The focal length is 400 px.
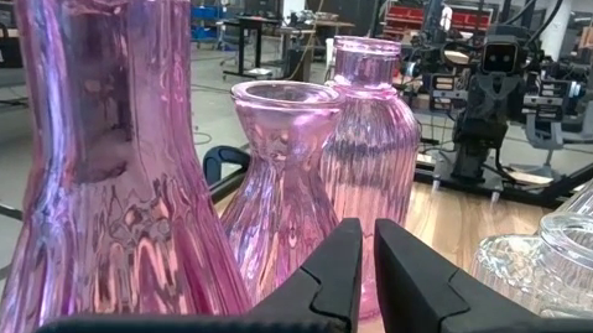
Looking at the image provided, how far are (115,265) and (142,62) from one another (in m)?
0.034

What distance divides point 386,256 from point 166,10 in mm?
64

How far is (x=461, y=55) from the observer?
218.2 centimetres

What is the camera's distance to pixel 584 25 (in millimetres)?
4335

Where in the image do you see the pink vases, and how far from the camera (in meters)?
(284, 176), 0.137 meters

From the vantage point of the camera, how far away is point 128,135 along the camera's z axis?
0.066 metres

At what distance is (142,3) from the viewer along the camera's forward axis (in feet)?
0.197

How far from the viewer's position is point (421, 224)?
1.966 feet

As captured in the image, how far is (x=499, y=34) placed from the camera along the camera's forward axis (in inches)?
23.33

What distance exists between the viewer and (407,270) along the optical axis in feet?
0.240

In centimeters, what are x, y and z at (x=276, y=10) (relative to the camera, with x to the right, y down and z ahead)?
(-26.2, -216.0, 559.8)

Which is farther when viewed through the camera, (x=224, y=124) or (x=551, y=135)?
(x=224, y=124)

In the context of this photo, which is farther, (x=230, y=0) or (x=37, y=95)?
(x=230, y=0)

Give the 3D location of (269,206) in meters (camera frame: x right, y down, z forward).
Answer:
(-0.009, 0.013, 0.137)

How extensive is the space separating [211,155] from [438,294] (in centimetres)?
69.3

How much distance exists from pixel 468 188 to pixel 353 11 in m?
4.993

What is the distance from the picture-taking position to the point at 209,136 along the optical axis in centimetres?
371.4

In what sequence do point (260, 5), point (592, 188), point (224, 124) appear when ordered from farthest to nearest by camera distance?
point (260, 5) → point (224, 124) → point (592, 188)
